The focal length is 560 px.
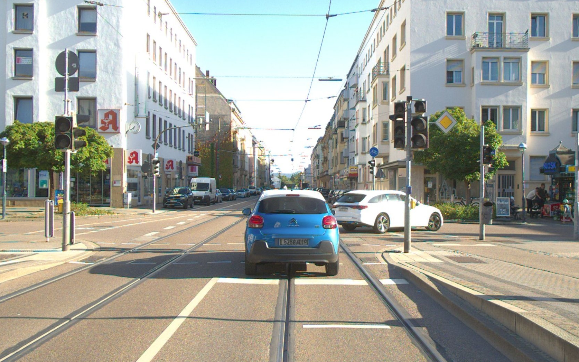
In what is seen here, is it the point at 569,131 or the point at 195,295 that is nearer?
the point at 195,295

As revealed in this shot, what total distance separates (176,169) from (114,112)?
12.6 m

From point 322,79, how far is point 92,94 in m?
16.0

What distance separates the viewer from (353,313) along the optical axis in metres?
6.96

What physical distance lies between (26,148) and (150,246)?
17.4 metres

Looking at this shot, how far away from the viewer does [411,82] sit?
39055 millimetres

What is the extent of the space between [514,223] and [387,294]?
2111 centimetres

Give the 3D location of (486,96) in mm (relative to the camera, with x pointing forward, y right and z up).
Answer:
(38117, 13610, 5525)

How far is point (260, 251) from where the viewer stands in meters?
9.29

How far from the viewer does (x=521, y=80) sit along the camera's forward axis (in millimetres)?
38209

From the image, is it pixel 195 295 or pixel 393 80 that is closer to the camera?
pixel 195 295

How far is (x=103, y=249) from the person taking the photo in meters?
14.1

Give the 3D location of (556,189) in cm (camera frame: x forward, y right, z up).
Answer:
(3196, 1556, -46)

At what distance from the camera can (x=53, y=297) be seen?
8.05 m

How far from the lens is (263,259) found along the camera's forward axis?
9.27 m

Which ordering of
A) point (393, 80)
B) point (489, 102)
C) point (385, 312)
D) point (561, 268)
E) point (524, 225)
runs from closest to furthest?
point (385, 312) → point (561, 268) → point (524, 225) → point (489, 102) → point (393, 80)

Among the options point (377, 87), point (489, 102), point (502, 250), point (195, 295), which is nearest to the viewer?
point (195, 295)

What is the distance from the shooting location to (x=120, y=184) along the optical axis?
39.2 m

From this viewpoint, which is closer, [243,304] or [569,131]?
[243,304]

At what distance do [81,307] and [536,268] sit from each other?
8001 mm

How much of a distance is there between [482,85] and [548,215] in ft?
34.7

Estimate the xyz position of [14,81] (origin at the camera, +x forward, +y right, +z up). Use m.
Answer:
(39.03, -18.81, 6.49)

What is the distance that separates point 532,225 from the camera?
83.9 feet
